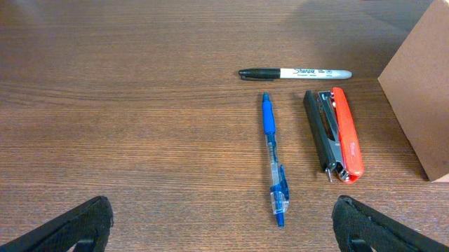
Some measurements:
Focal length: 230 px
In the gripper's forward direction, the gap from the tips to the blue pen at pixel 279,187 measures 8.6 cm.
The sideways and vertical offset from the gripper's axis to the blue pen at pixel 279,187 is 4.9 cm right and 6.5 cm down.
